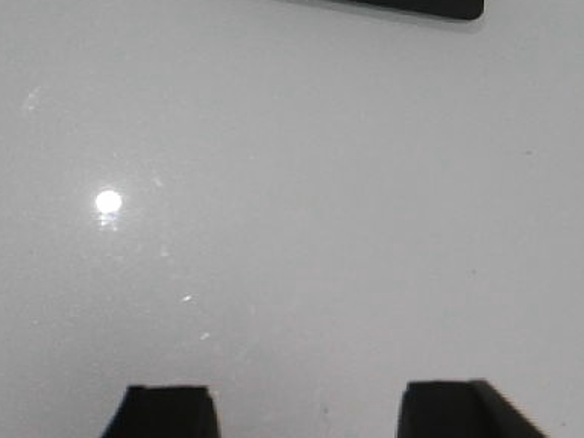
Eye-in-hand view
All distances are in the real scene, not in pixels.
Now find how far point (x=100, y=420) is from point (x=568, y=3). Around 37.0 centimeters.
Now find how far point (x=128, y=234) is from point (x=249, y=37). Around 14.6 centimeters.
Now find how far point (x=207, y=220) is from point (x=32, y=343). Around 10.1 centimeters.
